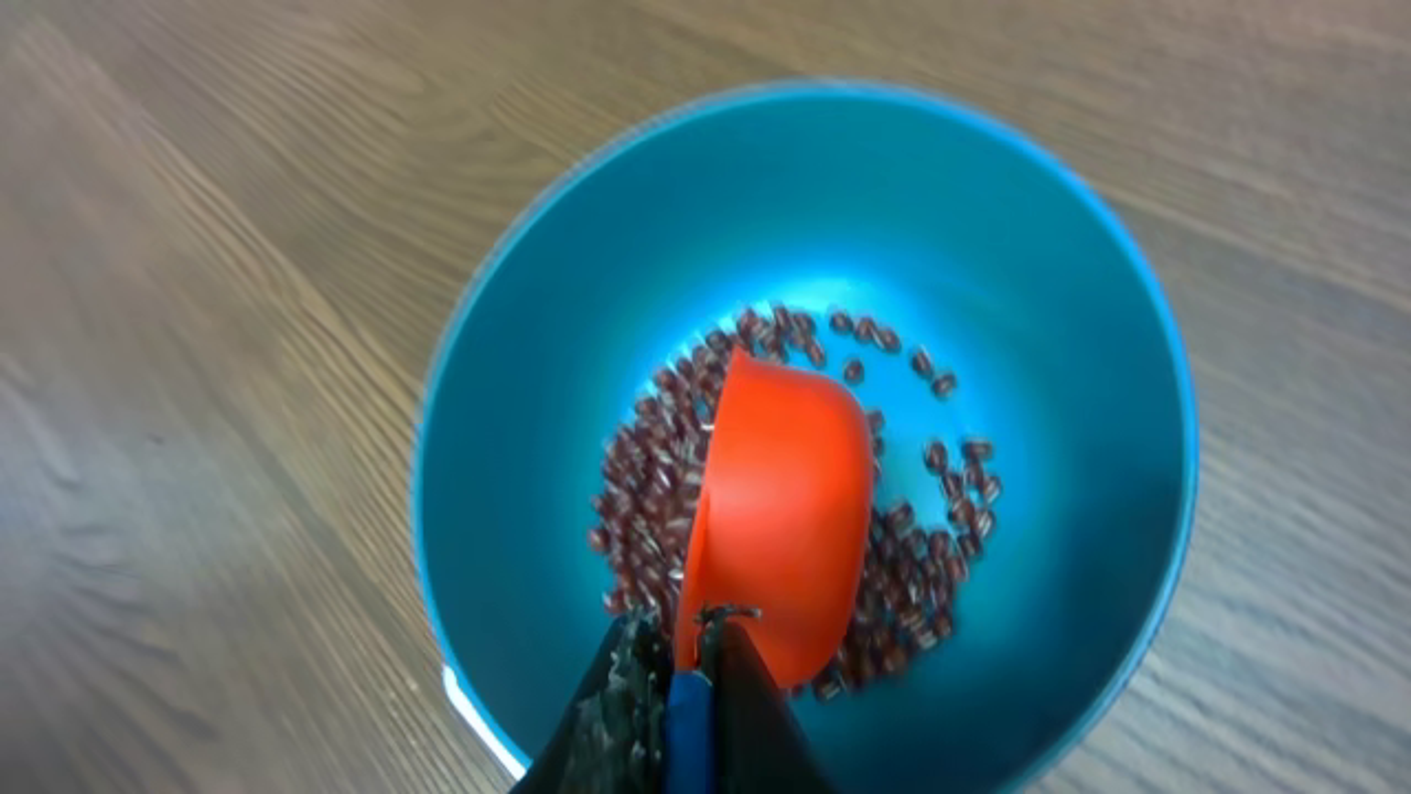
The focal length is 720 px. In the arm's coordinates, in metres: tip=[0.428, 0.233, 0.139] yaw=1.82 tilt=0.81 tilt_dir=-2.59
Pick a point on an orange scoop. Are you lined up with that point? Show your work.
Orange scoop: at (785, 484)
Spot straight below the gripper: (835, 650)
Error right in the image ~ 0.008 m (measured parallel to the ground, though from here the point appears left of the landing spot)
Error up in the image ~ 0.027 m
Image right, in the arm's axes = (cos(yaw), sin(yaw)) = (cos(1.82), sin(1.82)) = (-0.247, 0.969)
Image up, in the arm's axes = (-sin(yaw), cos(yaw)) = (-0.969, -0.247)
Move = error right * image right + error up * image up = 0.008 * (-0.247, 0.969) + 0.027 * (-0.969, -0.247) = (-0.028, 0.001) m
Goal = tip + move = (0.428, 0.233) + (-0.028, 0.001) = (0.400, 0.234) m
Length of the move = sqrt((-0.028)**2 + 0.001**2) = 0.028 m
Lined up (within 0.02 m)? 0.028 >= 0.02, so no
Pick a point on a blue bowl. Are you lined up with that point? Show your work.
Blue bowl: at (810, 195)
Spot straight below the gripper: (835, 650)
Error right in the image ~ 0.008 m (measured parallel to the ground, though from here the point appears left of the landing spot)
Error up in the image ~ 0.120 m
Image right, in the arm's axes = (cos(yaw), sin(yaw)) = (cos(1.82), sin(1.82)) = (-0.247, 0.969)
Image up, in the arm's axes = (-sin(yaw), cos(yaw)) = (-0.969, -0.247)
Move = error right * image right + error up * image up = 0.008 * (-0.247, 0.969) + 0.120 * (-0.969, -0.247) = (-0.118, -0.022) m
Goal = tip + move = (0.428, 0.233) + (-0.118, -0.022) = (0.310, 0.211) m
Length of the move = sqrt((-0.118)**2 + (-0.022)**2) = 0.120 m
Lined up (within 0.02 m)? 0.120 >= 0.02, so no
